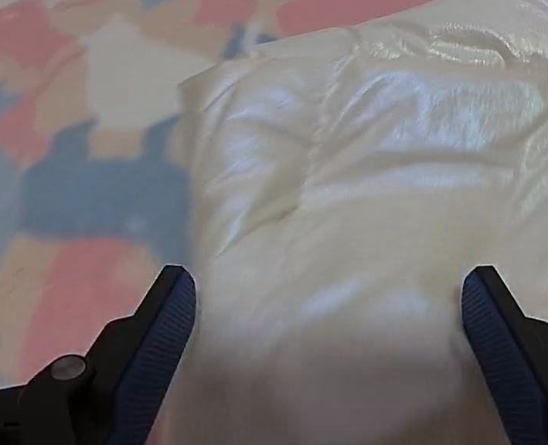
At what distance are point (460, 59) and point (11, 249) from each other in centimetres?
22.4

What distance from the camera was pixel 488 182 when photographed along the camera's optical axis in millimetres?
141

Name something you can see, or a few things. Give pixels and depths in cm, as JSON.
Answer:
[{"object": "quilt", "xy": [15, 32], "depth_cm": 30.1}, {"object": "cream-white padded jacket", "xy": [480, 171], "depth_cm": 14.4}]

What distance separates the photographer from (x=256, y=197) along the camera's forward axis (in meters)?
0.15

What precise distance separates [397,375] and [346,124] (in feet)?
0.29

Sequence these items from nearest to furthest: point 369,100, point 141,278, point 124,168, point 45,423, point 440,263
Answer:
point 45,423 < point 440,263 < point 369,100 < point 141,278 < point 124,168

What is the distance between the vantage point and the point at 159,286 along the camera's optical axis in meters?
0.11

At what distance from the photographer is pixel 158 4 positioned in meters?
0.30

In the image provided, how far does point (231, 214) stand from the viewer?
15.0cm

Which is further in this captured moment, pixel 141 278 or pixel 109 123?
pixel 109 123

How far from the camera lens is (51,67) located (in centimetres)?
27.6

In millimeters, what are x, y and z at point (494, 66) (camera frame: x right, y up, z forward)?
(91, 63, 176)

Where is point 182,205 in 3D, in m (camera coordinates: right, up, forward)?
(-0.041, 0.007, 0.213)

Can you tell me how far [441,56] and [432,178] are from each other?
7.3cm

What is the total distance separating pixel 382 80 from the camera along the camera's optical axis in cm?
17.1

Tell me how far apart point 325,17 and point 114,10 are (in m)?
0.15

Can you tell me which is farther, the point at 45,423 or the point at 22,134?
the point at 22,134

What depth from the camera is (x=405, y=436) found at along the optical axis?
0.346 ft
